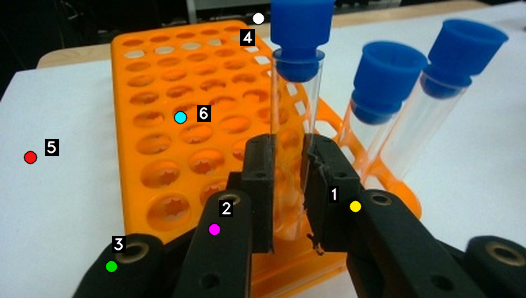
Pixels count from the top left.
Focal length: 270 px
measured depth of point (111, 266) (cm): 5.4
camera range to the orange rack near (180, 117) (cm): 16.5
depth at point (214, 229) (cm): 6.1
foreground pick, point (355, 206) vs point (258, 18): point (355, 206)
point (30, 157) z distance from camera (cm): 20.0
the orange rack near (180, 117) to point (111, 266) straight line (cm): 12.1
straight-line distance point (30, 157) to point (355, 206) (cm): 23.6
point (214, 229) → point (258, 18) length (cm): 221.9
